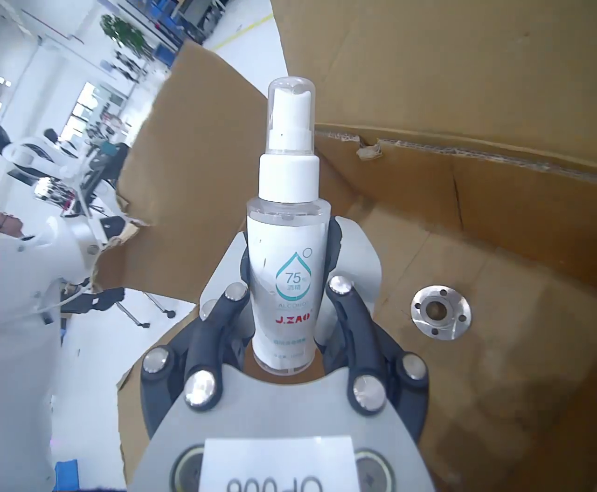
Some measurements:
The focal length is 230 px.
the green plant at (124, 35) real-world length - 107.3 centimetres
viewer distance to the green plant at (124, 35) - 393.5 centimetres
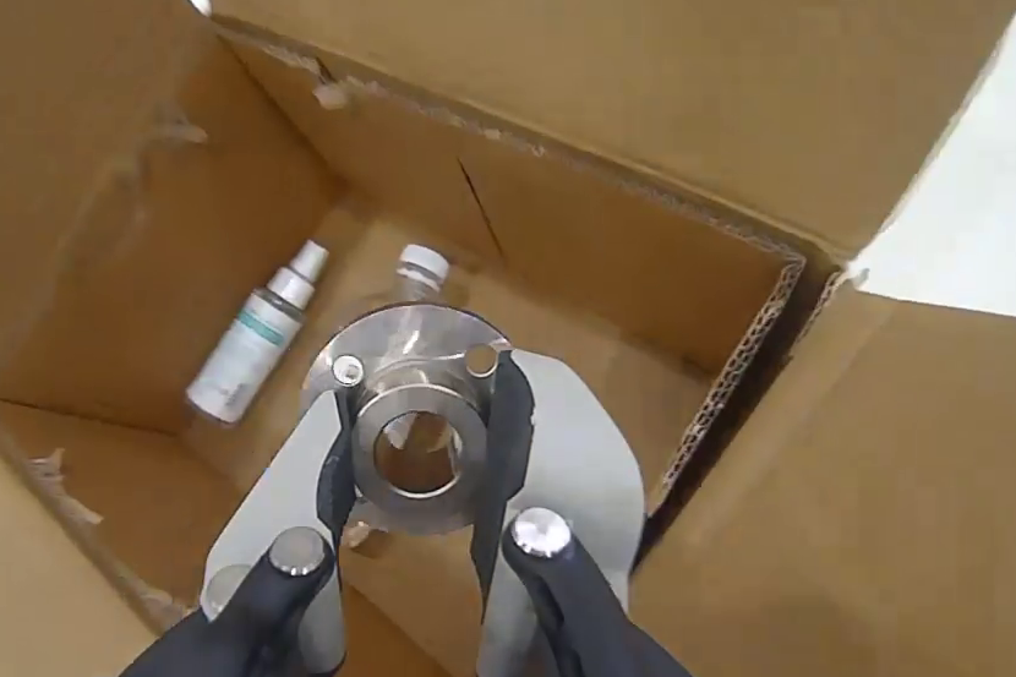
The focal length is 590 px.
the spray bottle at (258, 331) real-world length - 13.8 centimetres
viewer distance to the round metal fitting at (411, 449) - 13.5 centimetres
